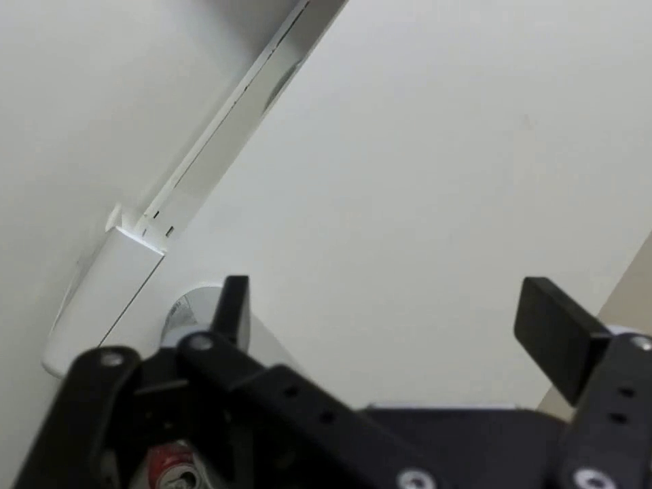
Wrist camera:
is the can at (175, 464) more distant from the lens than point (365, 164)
yes

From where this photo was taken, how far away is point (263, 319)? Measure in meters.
0.344 meters

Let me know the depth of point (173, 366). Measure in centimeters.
11.2 centimeters

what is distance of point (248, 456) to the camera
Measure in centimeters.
9.8 centimeters

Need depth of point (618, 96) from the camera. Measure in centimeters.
41.2 centimeters

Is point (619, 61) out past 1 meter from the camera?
no

